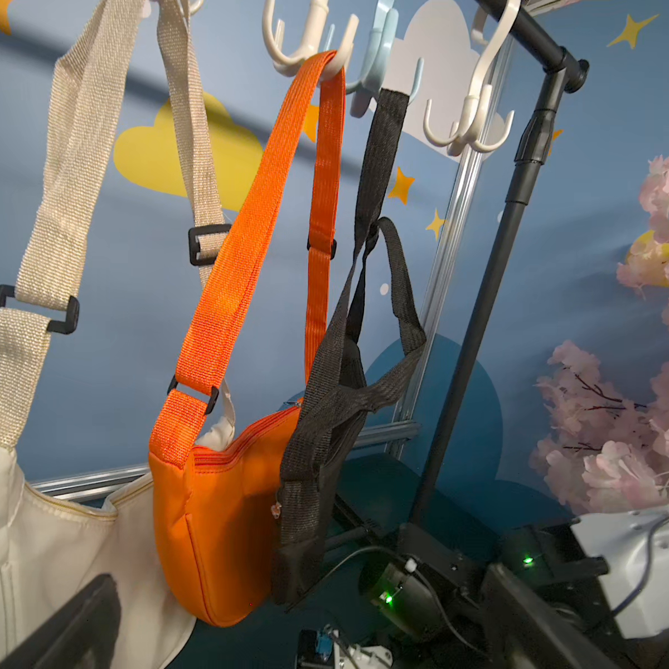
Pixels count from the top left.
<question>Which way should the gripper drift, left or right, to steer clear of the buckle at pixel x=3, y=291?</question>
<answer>right</answer>
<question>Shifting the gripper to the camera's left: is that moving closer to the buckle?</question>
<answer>yes</answer>
